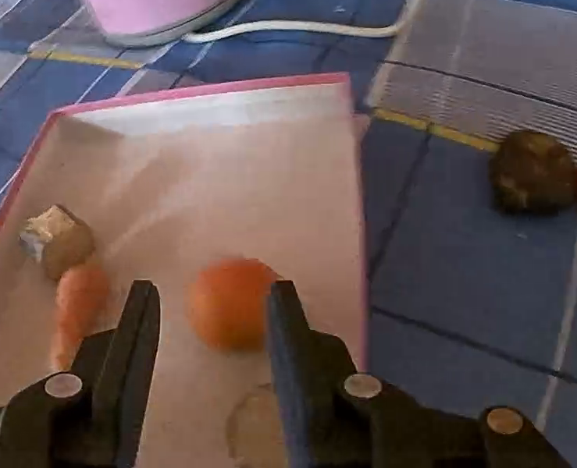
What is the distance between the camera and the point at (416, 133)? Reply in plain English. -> The distance from the camera to the point at (416, 133) is 25.0 centimetres.
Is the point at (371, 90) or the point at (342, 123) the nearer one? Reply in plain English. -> Between the point at (342, 123) and the point at (371, 90), the nearer to the camera turns out to be the point at (342, 123).
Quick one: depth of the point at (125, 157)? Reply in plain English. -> The point at (125, 157) is at a depth of 27.3 centimetres.
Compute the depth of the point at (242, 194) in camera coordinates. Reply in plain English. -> The distance from the camera to the point at (242, 194) is 24.2 centimetres.
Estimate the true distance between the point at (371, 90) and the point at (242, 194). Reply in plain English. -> The vector from the point at (371, 90) to the point at (242, 194) has a length of 10.1 centimetres.
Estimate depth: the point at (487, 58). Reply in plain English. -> The point at (487, 58) has a depth from the camera of 27.4 centimetres.
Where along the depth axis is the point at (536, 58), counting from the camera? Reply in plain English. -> The distance between the lens and the point at (536, 58) is 26.8 centimetres.
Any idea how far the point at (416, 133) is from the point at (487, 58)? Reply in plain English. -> In the real scene, the point at (416, 133) and the point at (487, 58) are separated by 8.5 centimetres, point to point.
